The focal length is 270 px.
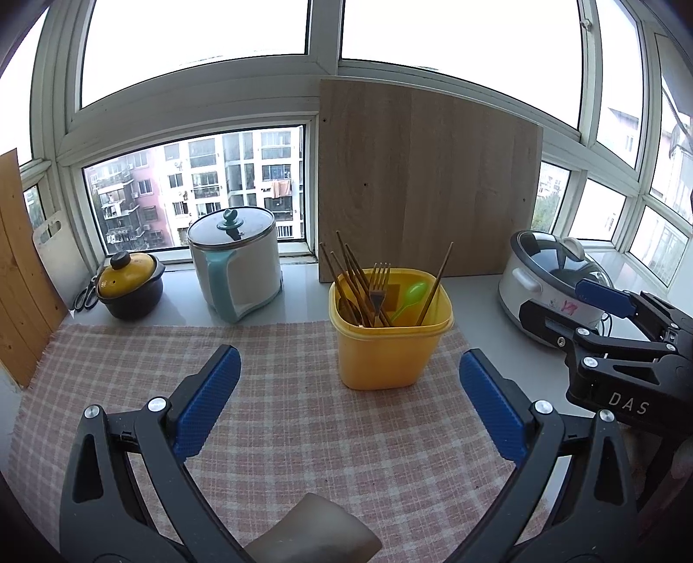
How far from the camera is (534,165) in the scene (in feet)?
1.66

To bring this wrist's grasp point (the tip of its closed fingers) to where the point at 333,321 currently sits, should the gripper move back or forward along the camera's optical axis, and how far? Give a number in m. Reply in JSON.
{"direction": "forward", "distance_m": 0.156}

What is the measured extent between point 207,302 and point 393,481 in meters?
0.46

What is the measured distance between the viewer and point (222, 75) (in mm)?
359

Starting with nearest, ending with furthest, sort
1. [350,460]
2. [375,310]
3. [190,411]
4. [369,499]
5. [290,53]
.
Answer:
[190,411], [369,499], [350,460], [375,310], [290,53]

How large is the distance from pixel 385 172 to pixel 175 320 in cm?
49.8

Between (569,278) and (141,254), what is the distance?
88.7cm

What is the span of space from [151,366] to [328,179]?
462 mm

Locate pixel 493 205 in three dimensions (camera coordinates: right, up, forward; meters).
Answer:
(0.340, 0.159, 0.541)

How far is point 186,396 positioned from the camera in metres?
0.07

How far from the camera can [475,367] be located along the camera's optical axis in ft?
0.31

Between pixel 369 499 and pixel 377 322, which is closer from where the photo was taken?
pixel 369 499

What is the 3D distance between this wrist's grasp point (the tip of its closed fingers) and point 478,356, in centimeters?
6.4

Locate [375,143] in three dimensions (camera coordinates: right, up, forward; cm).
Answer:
(5.1, 24.1, 45.4)

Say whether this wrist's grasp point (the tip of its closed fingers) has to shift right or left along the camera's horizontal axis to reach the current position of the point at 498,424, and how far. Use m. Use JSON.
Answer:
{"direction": "right", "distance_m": 0.053}

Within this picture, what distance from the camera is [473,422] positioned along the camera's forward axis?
30.4cm

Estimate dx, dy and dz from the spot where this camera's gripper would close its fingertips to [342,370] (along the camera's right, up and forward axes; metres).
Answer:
(-0.007, -0.098, 0.219)

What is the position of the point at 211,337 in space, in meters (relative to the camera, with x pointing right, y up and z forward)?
(-0.237, -0.111, 0.412)

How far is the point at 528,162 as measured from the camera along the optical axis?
0.50 meters

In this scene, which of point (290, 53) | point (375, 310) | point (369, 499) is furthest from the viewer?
point (290, 53)

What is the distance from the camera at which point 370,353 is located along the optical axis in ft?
0.96

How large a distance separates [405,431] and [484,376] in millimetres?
274

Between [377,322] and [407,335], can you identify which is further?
[377,322]

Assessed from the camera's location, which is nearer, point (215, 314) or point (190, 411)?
point (190, 411)

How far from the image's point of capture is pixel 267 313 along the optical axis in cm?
47.7

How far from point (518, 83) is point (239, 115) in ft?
2.39

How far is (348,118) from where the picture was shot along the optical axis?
426mm
